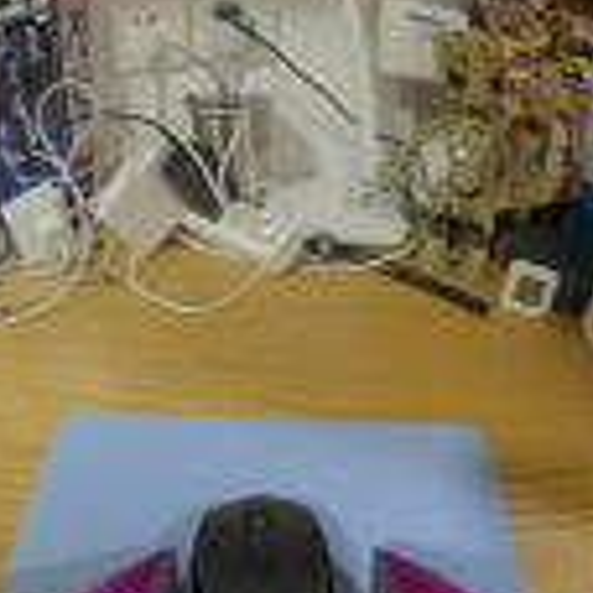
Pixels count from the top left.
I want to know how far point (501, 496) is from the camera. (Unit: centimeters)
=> Looks like 21.9 cm.
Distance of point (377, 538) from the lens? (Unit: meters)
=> 0.199 m, roughly.
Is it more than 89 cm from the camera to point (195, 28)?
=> Nope.
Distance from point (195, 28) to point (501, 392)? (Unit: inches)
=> Roughly 18.0 in.
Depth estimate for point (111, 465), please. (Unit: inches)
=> About 8.9 in.
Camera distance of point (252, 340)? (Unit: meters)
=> About 0.321 m from the camera.
